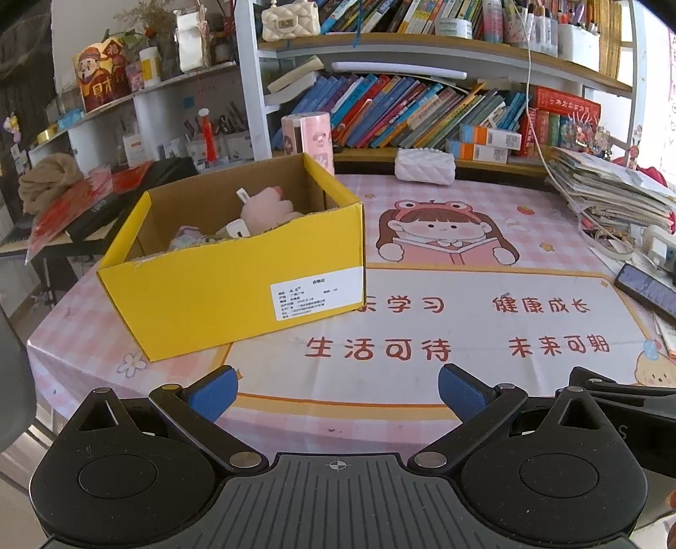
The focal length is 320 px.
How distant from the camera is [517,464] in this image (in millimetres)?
52

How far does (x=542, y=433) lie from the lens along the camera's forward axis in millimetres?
61

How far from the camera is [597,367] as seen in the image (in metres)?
0.236

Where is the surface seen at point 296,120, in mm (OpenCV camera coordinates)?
(-68, -269, 441)

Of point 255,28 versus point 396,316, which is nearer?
point 396,316

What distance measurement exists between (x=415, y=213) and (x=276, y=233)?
324mm

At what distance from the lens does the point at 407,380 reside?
0.257 metres

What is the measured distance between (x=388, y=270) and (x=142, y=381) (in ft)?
1.008

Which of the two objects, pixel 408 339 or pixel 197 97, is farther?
pixel 197 97

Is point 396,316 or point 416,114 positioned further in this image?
point 416,114

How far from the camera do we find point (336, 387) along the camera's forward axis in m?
0.257

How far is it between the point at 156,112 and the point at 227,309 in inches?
35.08

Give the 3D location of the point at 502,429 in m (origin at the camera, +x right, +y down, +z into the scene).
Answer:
(0.044, 0.037, 0.072)

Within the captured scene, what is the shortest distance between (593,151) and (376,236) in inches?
25.73

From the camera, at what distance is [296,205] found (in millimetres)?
448

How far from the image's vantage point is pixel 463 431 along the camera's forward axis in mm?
69

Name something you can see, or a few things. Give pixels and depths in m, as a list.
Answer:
- pink table (423, 262): 0.392 m
- yellow box (237, 292): 0.266 m
- pink plush toy (268, 207): 0.390 m

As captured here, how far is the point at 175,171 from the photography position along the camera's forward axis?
701 mm
